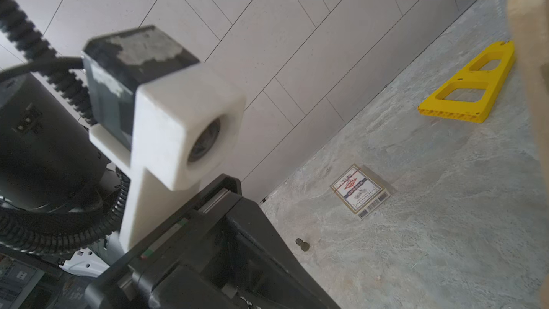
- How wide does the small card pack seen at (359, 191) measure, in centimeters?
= 8.3
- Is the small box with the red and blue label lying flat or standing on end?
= Lying flat
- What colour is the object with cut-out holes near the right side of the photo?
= Yellow
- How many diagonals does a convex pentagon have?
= A convex pentagon has five diagonals.
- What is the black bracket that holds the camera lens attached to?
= The bracket around the lens is white, not black; it's attached to the gripper
